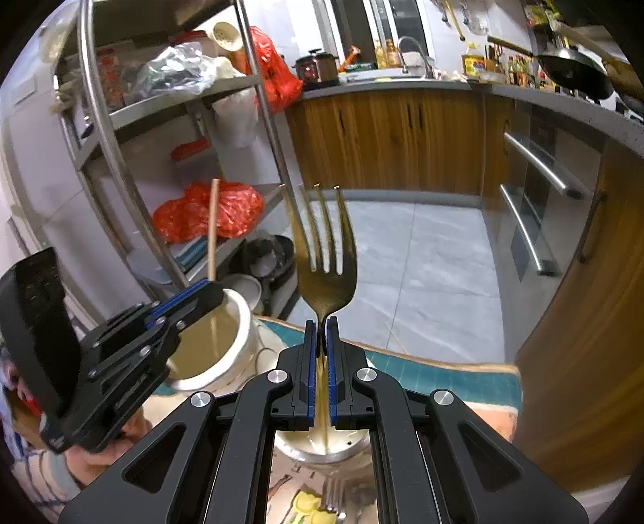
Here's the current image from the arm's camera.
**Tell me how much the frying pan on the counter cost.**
Can't tell from the photo

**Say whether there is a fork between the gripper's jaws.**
Yes, a fork is held between the gripper's jaws.

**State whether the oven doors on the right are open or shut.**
Shut

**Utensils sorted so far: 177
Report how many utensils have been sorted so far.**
So far, 177 utensils have been sorted.

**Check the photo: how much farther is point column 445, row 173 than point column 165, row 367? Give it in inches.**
About 45.8 inches.

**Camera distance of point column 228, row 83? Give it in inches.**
About 20.3 inches.

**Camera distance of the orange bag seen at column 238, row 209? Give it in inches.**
About 26.6 inches.

